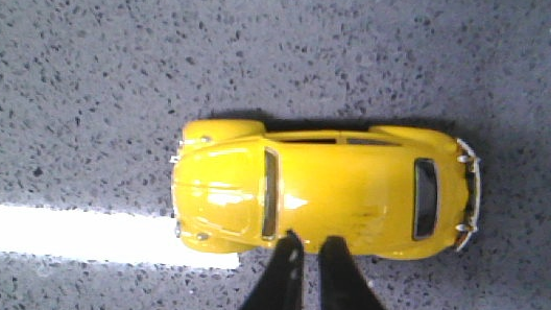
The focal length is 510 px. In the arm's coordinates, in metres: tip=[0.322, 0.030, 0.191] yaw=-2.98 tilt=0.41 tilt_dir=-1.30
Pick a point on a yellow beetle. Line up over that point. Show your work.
Yellow beetle: pixel (322, 197)
Spot straight below the gripper: (316, 227)
Gap right in the picture ≈ 0.003 m
Gap up in the picture ≈ 0.014 m
Picture right, in the arm's axes = (cos(yaw), sin(yaw)) = (cos(-2.98), sin(-2.98)) = (-0.987, -0.161)
Picture up, in the arm's axes = (-sin(yaw), cos(yaw)) = (0.161, -0.987)
Move = gap right * picture right + gap up * picture up = 0.003 * (-0.987, -0.161) + 0.014 * (0.161, -0.987) = (-0.001, -0.014) m
New position = tip + move = (0.322, 0.030) + (-0.001, -0.014) = (0.321, 0.016) m
Distance to move = sqrt((-0.001)^2 + (-0.014)^2) = 0.014 m
Lined up already (within 0.02 m)? 0.014 < 0.02, so yes
